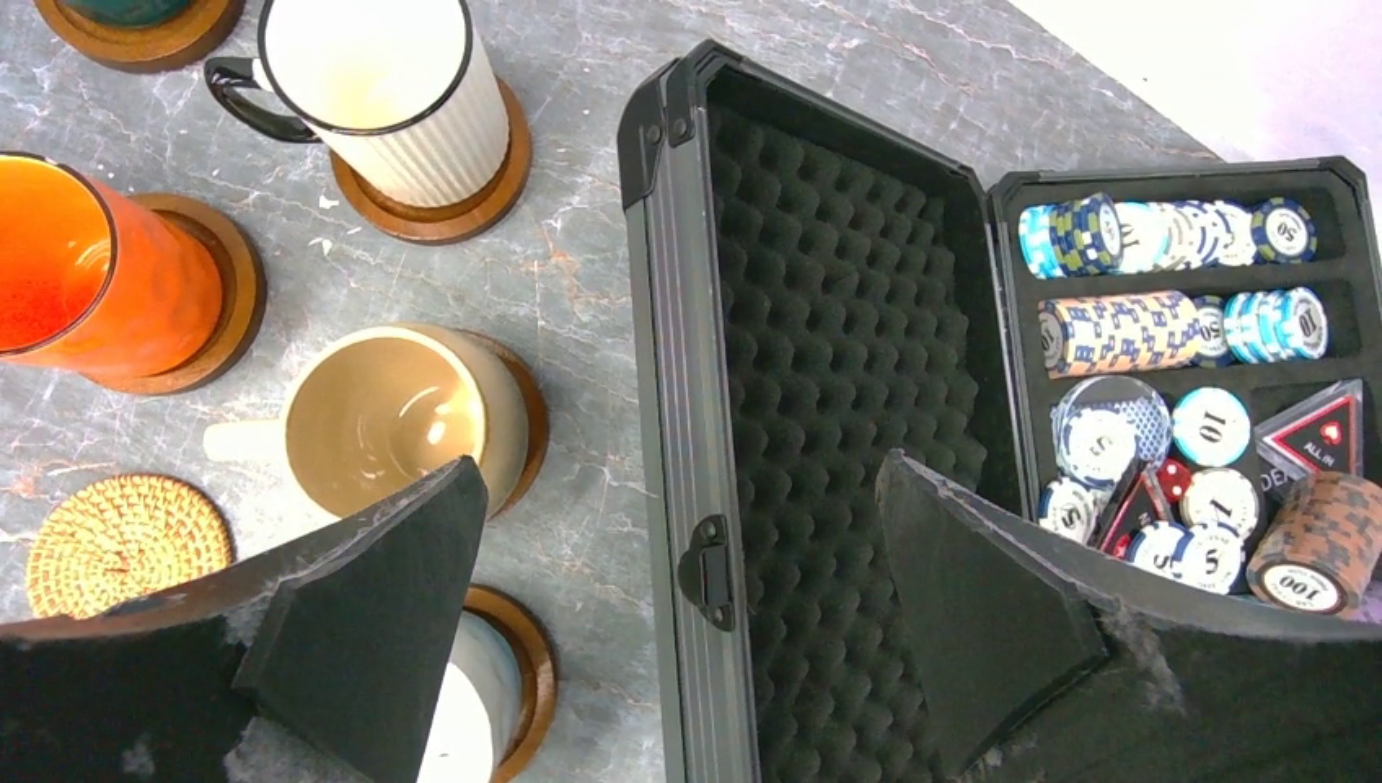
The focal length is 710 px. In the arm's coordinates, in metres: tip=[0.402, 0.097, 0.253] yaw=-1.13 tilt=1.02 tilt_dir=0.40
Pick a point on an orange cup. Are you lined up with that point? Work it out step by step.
Orange cup: at (64, 269)
Spot straight below the gripper: (664, 477)
Offset right in the image ~ -0.289 m
Offset up in the image ~ 0.101 m
Image right, in the arm's axes = (cos(yaw), sin(yaw)) = (cos(-1.13), sin(-1.13)) = (0.427, -0.904)
Image up, in the arm's axes = (-sin(yaw), cos(yaw)) = (0.904, 0.427)
Move = offset right * image right + offset up * image up = -0.289 * (0.427, -0.904) + 0.101 * (0.904, 0.427) = (-0.032, 0.304) m
New position = tip + move = (0.402, 0.097) + (-0.032, 0.304) = (0.370, 0.401) m
Distance to move = sqrt((-0.032)**2 + 0.304**2) = 0.306 m
Lined up (within 0.02 m)? 0.306 >= 0.02, so no
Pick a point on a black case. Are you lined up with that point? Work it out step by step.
Black case: at (794, 705)
Spot straight below the gripper: (664, 477)
Offset right in the image ~ 0.047 m
Offset up in the image ~ -0.080 m
Image right, in the arm's axes = (cos(yaw), sin(yaw)) = (cos(-1.13), sin(-1.13)) = (0.427, -0.904)
Image up, in the arm's axes = (-sin(yaw), cos(yaw)) = (0.904, 0.427)
Move = offset right * image right + offset up * image up = 0.047 * (0.427, -0.904) + (-0.080) * (0.904, 0.427) = (-0.052, -0.077) m
New position = tip + move = (0.402, 0.097) + (-0.052, -0.077) = (0.350, 0.020) m
Distance to move = sqrt((-0.052)**2 + (-0.077)**2) = 0.093 m
Lined up (within 0.02 m)? 0.093 >= 0.02, so no
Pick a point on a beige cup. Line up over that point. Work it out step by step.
Beige cup: at (404, 400)
Spot straight below the gripper: (664, 477)
Offset right in the image ~ -0.126 m
Offset up in the image ~ 0.040 m
Image right, in the arm's axes = (cos(yaw), sin(yaw)) = (cos(-1.13), sin(-1.13)) = (0.427, -0.904)
Image up, in the arm's axes = (-sin(yaw), cos(yaw)) = (0.904, 0.427)
Move = offset right * image right + offset up * image up = -0.126 * (0.427, -0.904) + 0.040 * (0.904, 0.427) = (-0.018, 0.131) m
New position = tip + move = (0.402, 0.097) + (-0.018, 0.131) = (0.384, 0.228) m
Distance to move = sqrt((-0.018)**2 + 0.131**2) = 0.132 m
Lined up before moving (within 0.02 m)? 0.132 >= 0.02, so no
